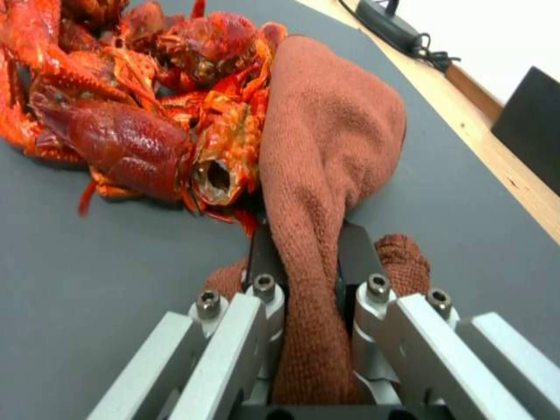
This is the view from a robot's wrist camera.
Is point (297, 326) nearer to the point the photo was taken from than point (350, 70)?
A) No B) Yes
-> B
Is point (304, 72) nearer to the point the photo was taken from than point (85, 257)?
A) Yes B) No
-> B
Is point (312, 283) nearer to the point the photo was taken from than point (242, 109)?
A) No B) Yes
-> B
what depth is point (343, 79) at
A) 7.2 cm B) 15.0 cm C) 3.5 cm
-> B
